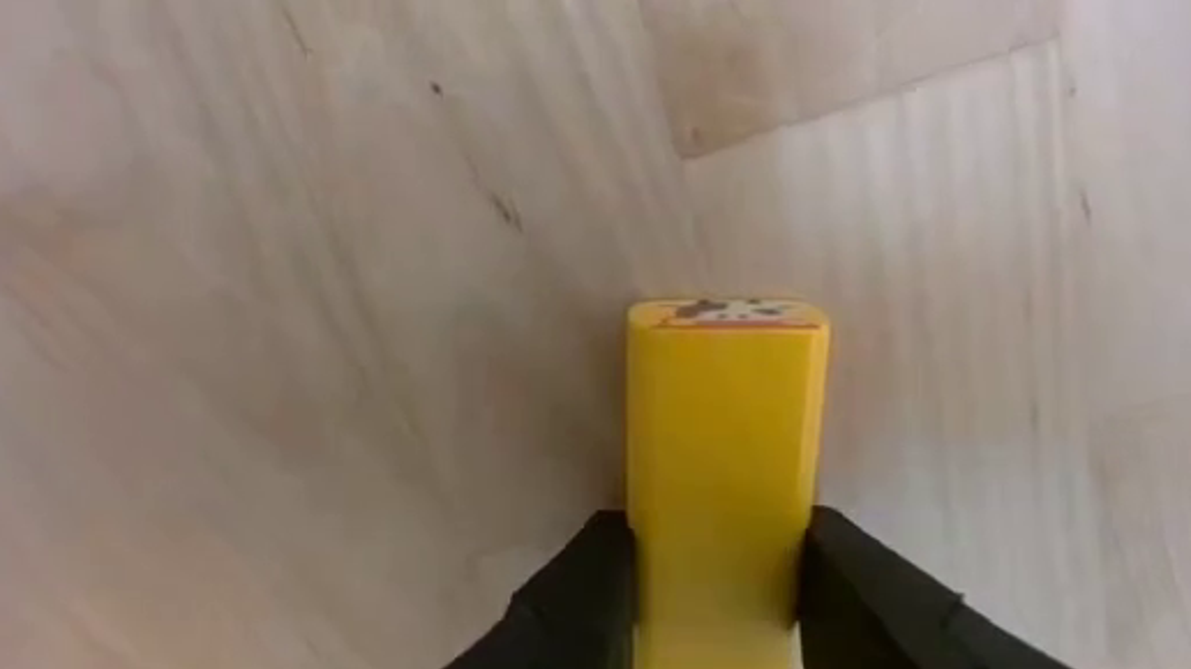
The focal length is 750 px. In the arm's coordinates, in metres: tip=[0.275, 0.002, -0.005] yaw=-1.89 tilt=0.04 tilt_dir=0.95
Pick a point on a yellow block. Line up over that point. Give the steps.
Yellow block: pixel (725, 455)
Going straight down, the gripper lands at: (717, 538)
Offset right in the image ≈ 0.000 m
Offset up in the image ≈ 0.019 m
Image right, in the arm's axes = (cos(yaw), sin(yaw)) = (cos(-1.89), sin(-1.89)) = (-0.314, -0.949)
Image up, in the arm's axes = (-sin(yaw), cos(yaw)) = (0.949, -0.314)
Move = offset right * image right + offset up * image up = 0.000 * (-0.314, -0.949) + 0.019 * (0.949, -0.314) = (0.018, -0.006) m
New position = tip + move = (0.275, 0.002) + (0.018, -0.006) = (0.293, -0.004) m
Distance to move = sqrt(0.018^2 + (-0.006)^2) = 0.019 m
Lined up before moving (within 0.02 m)? 0.019 < 0.02, so yes
